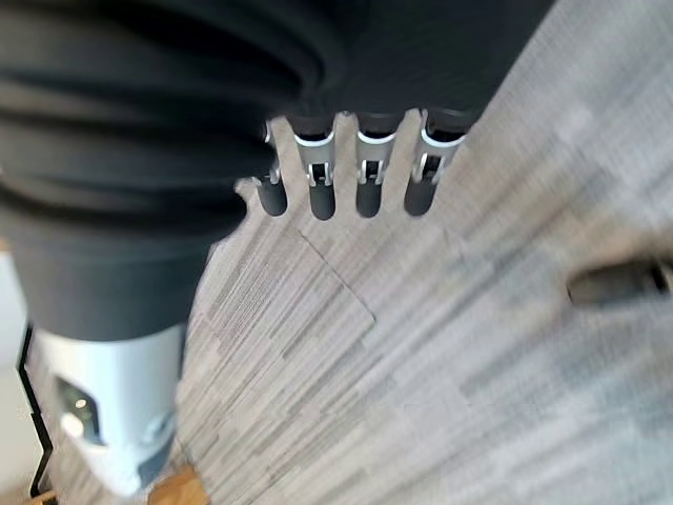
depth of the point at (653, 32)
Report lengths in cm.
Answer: 43.5 cm
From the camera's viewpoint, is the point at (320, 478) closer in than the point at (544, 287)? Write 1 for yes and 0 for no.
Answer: 0
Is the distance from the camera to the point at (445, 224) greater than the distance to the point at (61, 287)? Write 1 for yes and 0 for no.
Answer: 1
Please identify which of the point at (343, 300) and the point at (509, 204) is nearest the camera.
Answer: The point at (509, 204)
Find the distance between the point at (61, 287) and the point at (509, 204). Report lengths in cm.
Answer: 61.5 cm
